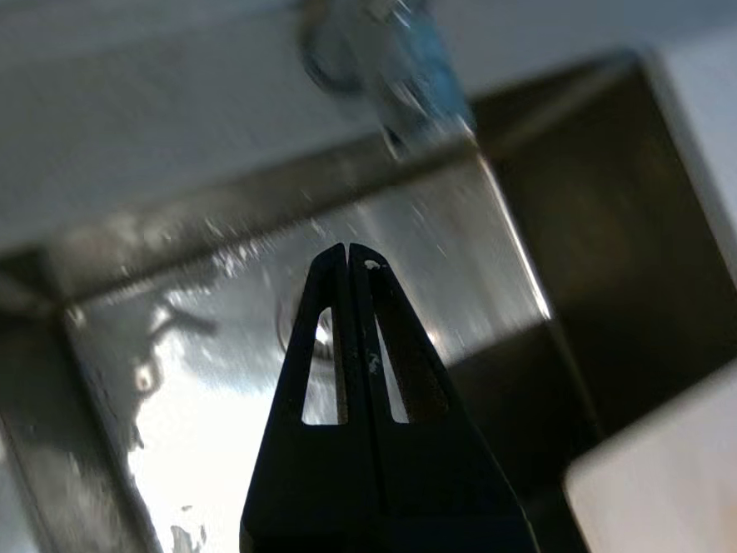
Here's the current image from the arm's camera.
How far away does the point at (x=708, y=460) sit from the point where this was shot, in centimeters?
About 42.3 cm from the camera.

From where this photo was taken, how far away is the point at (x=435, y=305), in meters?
The camera is 0.585 m from the point at (x=435, y=305).

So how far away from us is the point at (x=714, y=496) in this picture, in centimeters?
It's roughly 41.9 cm from the lens.

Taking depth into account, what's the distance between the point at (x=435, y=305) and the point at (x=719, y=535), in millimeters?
That's roughly 293 mm.

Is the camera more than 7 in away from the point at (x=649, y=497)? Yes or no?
yes

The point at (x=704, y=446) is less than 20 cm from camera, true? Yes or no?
no

